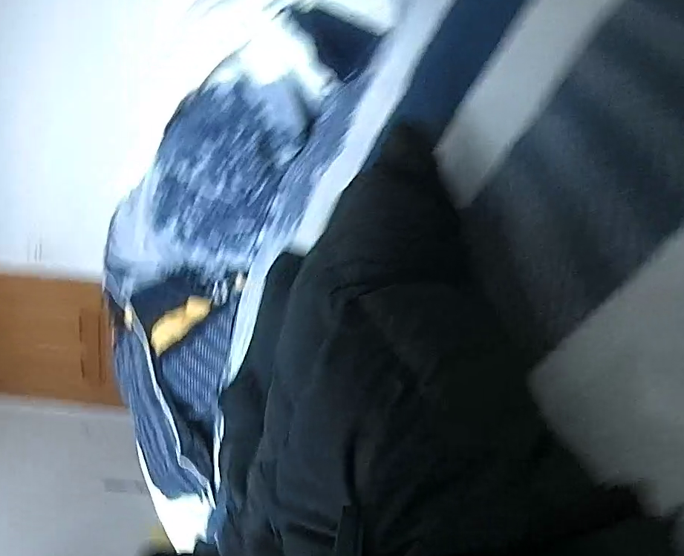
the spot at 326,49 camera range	44.5cm.
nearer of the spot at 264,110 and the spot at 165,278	The spot at 264,110.
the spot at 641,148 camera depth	12.6cm.
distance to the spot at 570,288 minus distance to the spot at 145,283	-70.5cm.
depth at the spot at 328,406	12.8cm.
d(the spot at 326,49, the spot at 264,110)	11.9cm.
